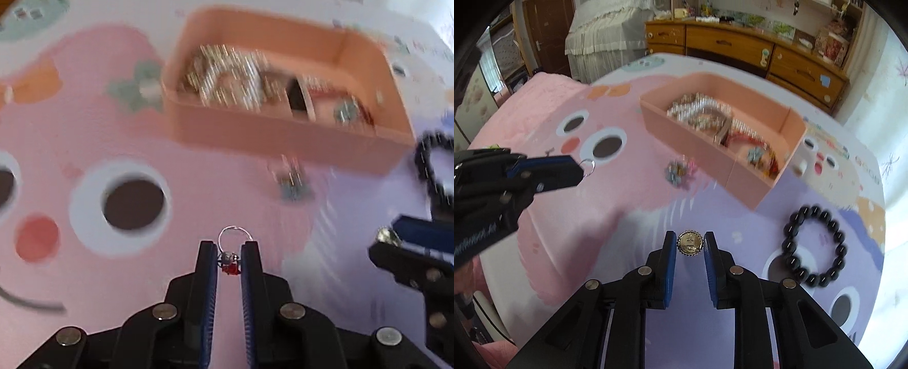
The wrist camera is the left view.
Q: How far does the surface at (171, 126) lie from the point of view of this shot, in m? Answer in a sentence.
A: From where the picture was taken, the surface at (171, 126) is about 0.223 m away.
Q: What's the distance to the surface at (363, 66) from the camera position, in m? Answer in a sentence.
A: The camera is separated from the surface at (363, 66) by 0.271 m.
Q: The surface at (71, 295) vs the surface at (330, 42), which is nearer the lens? Answer in a sentence.
A: Looking at the surface at (71, 295) and the surface at (330, 42), the camera sits closer to the surface at (71, 295).
Q: camera distance: the surface at (174, 72) less than the surface at (21, 47)? (Y/N)
A: Y
Q: what is distance of the surface at (249, 122) to the camera
Use m. Answer in a sentence.
A: The range from the camera to the surface at (249, 122) is 0.200 m.
Q: Measure the surface at (249, 122) to the surface at (363, 66), straight line. Use m. Answer in a sentence.
A: The real-world distance between the surface at (249, 122) and the surface at (363, 66) is approximately 0.156 m.
